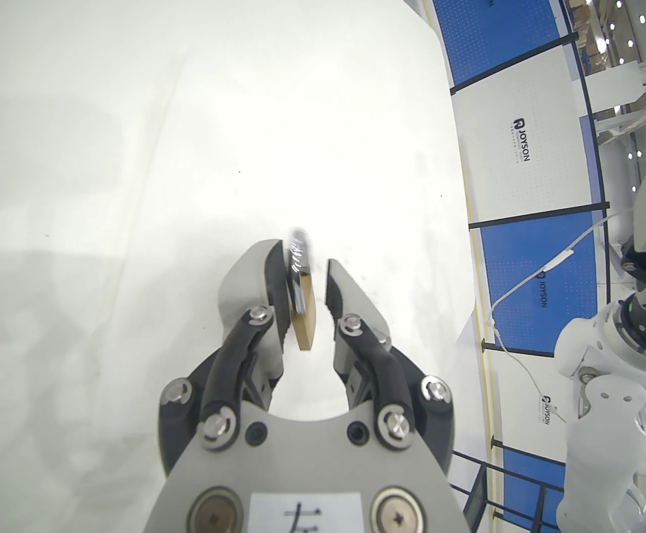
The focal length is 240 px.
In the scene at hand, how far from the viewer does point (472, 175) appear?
2508 mm

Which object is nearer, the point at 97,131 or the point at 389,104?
the point at 97,131

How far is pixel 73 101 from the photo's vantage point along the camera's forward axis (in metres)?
0.10

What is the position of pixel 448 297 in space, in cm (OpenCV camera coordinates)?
(24.1, 5.5, 42.5)

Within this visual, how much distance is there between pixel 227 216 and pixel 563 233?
305.5 centimetres

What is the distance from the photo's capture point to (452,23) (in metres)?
2.14

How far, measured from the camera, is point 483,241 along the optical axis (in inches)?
101.93

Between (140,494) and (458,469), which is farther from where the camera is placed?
(458,469)

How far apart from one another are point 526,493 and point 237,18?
6.10 metres

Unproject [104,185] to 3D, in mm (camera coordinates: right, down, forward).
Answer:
(-96, -37, 106)

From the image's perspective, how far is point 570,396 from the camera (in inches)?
97.52

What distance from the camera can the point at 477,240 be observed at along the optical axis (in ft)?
8.63

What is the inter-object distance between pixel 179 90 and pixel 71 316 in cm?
12.6

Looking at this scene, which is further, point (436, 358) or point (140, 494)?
point (436, 358)

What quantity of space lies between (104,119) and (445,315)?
0.47m

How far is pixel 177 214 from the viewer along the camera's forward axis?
0.416ft

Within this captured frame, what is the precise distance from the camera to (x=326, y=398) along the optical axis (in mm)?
203

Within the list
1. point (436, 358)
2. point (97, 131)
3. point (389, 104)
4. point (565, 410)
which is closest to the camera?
point (97, 131)

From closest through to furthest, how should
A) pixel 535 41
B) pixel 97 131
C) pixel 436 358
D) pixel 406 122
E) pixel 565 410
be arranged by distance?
1. pixel 97 131
2. pixel 406 122
3. pixel 436 358
4. pixel 535 41
5. pixel 565 410

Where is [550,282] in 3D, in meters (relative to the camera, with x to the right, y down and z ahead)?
(2.385, 0.161, 2.297)

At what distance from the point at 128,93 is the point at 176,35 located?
49 mm

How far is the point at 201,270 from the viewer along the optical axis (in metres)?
0.14
